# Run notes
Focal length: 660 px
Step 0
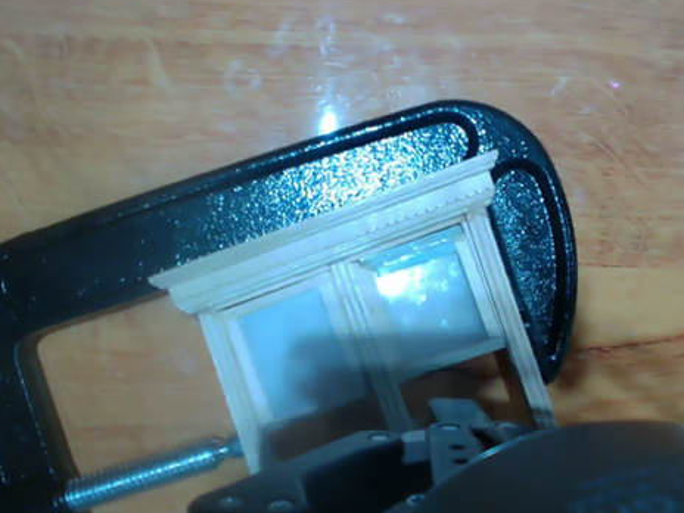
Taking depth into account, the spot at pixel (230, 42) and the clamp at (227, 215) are 8.5 cm apart.
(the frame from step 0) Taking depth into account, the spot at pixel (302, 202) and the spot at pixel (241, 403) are 9.6 cm apart.
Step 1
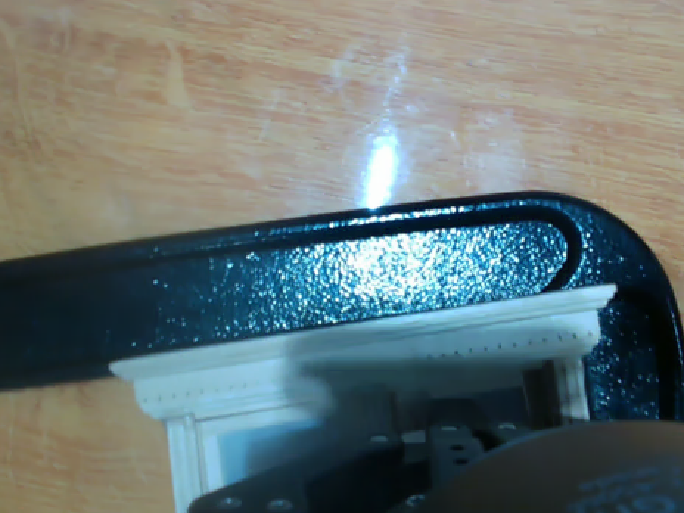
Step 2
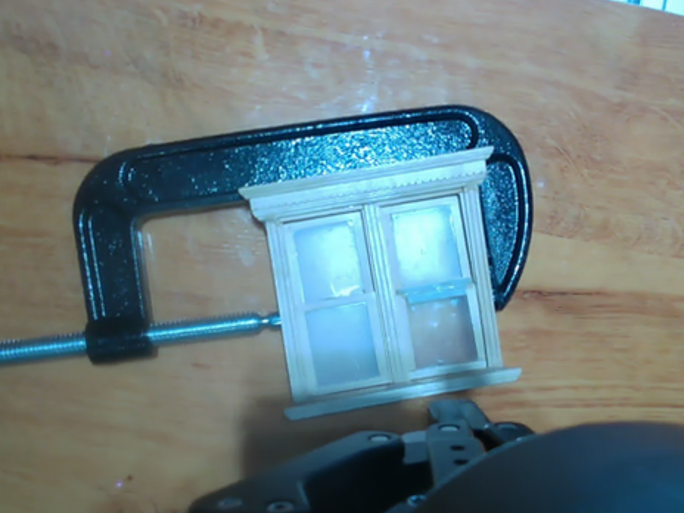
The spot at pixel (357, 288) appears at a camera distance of 43.3 cm.
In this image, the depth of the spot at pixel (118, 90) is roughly 44.7 cm.
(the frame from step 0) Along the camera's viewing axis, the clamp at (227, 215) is 30.9 cm out.
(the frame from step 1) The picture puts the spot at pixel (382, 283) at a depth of 23.2 cm.
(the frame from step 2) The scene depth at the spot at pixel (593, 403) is 45.5 cm.
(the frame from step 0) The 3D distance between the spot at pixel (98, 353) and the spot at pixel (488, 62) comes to 23.5 cm.
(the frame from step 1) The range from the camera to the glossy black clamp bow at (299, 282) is 23.2 cm.
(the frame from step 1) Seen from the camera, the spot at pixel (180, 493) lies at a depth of 22.0 cm.
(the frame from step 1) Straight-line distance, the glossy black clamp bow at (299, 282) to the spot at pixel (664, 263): 13.3 cm.
